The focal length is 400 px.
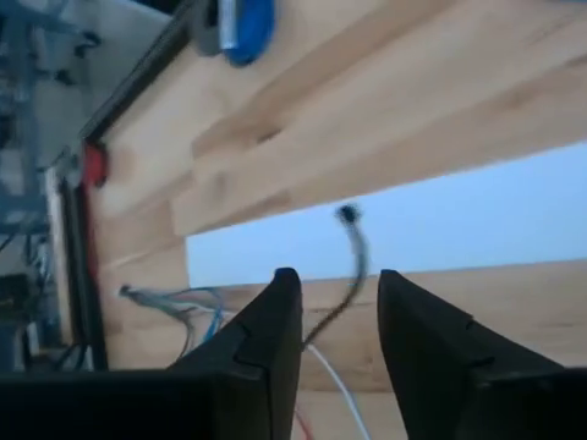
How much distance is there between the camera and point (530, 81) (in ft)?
0.620

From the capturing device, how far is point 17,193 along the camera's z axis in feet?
7.411

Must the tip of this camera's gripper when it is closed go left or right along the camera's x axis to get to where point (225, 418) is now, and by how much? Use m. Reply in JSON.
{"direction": "left", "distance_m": 0.020}

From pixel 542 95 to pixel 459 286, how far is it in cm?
10.4

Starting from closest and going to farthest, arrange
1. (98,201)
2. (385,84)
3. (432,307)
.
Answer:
1. (432,307)
2. (385,84)
3. (98,201)

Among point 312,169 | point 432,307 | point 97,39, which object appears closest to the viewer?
point 432,307

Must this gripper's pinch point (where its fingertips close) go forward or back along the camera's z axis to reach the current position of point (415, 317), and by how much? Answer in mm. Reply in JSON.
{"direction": "back", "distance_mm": 32}

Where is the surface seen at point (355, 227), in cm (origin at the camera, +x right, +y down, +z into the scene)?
(4.1, 0.5, 26.2)

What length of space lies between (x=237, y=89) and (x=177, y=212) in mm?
146

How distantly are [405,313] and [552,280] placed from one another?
14.1 centimetres

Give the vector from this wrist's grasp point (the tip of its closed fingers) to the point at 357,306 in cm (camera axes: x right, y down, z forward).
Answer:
(2.8, 3.8, 15.2)

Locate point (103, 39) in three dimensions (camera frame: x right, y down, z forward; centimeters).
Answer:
(-127.5, -121.2, 269.6)

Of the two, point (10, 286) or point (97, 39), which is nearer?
point (97, 39)

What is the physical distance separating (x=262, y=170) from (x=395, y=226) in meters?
0.130

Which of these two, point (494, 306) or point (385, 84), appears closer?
point (494, 306)

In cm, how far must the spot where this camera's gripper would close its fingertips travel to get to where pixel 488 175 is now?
13.5

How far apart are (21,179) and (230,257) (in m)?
2.782

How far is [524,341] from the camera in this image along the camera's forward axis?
0.626 feet

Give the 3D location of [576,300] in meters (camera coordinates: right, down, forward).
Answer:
(0.129, 0.037, 0.175)

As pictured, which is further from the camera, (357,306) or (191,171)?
(191,171)

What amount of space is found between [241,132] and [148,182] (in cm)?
17.6

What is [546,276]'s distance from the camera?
0.603 ft

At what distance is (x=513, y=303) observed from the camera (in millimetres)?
194

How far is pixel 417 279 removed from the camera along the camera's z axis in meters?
0.230

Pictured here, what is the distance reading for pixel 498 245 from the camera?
0.654 feet

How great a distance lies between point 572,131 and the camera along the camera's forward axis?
0.579 ft

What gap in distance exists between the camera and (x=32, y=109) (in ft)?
8.675
